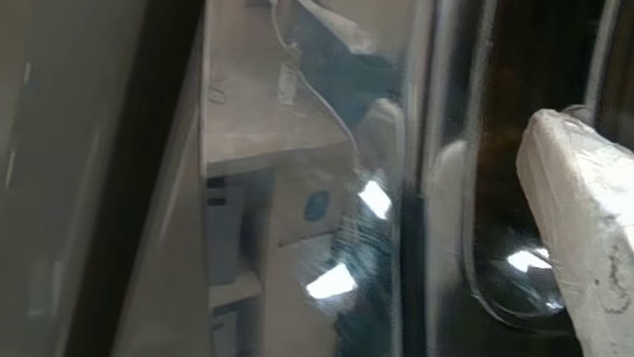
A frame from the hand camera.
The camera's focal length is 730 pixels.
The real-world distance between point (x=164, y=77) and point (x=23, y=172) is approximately 8.4 centimetres.
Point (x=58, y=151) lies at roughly 32.7 centimetres from the camera.
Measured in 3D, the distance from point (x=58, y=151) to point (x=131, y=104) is 4.2 centimetres.
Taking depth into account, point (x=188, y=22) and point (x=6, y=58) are 9.0 centimetres apart.
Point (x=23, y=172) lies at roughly 33.7 centimetres from the camera.
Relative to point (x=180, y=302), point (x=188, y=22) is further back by 7.3 centimetres.
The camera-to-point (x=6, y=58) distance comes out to 32.8 centimetres.
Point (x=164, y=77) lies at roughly 32.0 centimetres from the camera.
